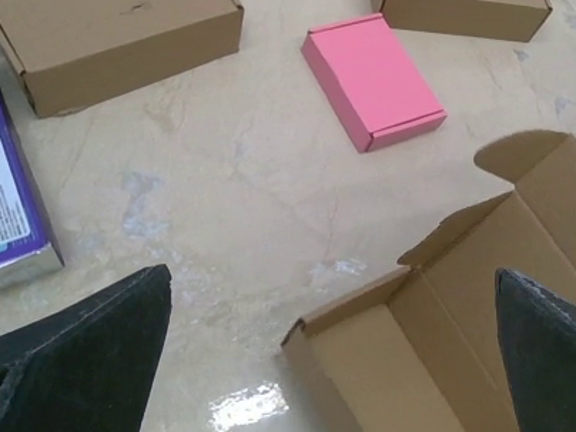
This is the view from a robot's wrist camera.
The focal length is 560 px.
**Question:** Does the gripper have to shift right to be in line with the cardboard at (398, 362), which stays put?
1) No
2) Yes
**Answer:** 2)

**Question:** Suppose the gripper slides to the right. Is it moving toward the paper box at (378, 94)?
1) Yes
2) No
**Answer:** 1)

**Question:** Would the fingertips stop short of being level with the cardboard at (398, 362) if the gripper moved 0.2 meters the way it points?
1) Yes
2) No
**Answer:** 2)

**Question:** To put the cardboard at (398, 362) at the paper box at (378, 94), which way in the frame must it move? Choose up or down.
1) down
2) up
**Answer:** 2)

